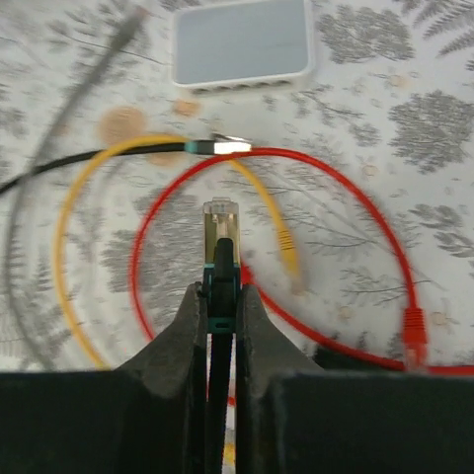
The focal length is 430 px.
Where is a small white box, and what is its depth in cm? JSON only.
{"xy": [243, 48], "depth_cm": 31.1}
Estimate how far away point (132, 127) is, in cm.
33.5
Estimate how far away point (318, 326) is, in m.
0.279
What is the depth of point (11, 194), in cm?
34.0
